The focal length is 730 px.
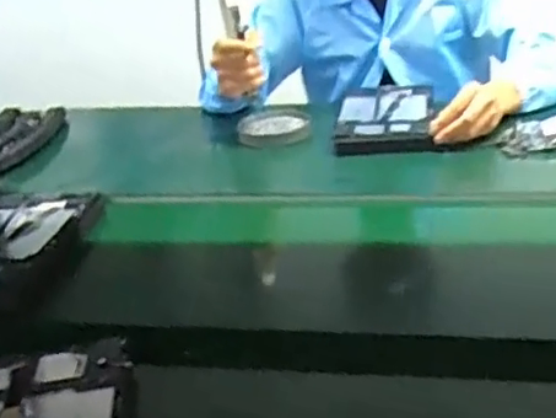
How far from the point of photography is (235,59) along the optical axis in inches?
42.01

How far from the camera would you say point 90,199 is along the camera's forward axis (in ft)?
3.138

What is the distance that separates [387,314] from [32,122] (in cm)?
73.4

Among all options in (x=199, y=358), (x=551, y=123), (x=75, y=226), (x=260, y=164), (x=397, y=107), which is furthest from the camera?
(x=260, y=164)

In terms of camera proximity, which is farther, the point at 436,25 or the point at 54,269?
the point at 436,25

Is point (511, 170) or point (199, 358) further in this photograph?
point (511, 170)

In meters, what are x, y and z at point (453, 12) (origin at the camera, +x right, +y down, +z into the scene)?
(0.299, -0.333, 1.237)

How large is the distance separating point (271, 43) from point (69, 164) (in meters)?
0.419

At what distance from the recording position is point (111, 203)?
96.5cm

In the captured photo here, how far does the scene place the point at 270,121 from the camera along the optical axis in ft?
3.760

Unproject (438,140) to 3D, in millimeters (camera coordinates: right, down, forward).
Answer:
(222, -94, 1001)

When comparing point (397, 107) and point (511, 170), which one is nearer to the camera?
point (511, 170)

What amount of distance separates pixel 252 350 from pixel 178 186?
0.546 m

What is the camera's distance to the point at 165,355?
80.7 centimetres

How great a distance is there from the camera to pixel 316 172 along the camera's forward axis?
128.0 centimetres

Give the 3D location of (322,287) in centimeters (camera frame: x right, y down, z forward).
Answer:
(8.0, 14.2, 132.7)

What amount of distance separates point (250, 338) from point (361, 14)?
67.4 centimetres

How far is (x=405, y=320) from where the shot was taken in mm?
1396

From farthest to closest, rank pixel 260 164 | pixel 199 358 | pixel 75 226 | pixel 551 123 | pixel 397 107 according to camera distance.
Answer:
1. pixel 260 164
2. pixel 397 107
3. pixel 551 123
4. pixel 75 226
5. pixel 199 358

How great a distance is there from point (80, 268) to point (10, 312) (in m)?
0.102

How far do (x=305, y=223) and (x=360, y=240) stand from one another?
0.127 metres

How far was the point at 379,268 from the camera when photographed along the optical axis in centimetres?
135.5

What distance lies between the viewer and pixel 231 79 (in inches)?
42.63
